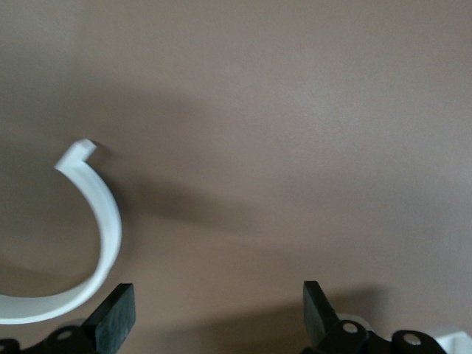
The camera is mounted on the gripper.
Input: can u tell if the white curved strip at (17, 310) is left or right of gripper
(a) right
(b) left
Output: b
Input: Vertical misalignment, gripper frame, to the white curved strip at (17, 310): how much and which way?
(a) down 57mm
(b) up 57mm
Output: a
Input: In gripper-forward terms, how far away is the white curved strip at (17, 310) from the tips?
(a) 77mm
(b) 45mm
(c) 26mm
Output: a
